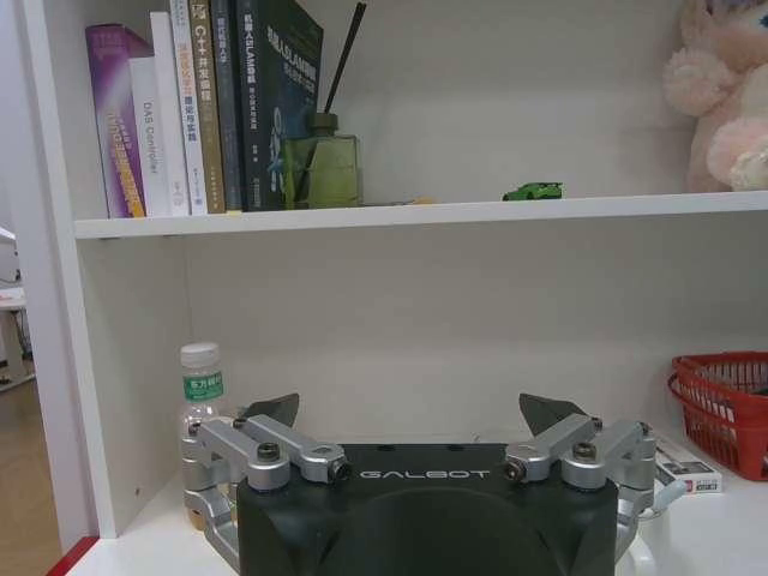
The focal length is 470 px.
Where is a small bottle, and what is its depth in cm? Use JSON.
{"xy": [321, 165], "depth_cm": 56.7}
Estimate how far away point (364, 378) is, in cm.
73.3
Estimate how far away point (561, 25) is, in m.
0.651
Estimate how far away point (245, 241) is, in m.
0.705
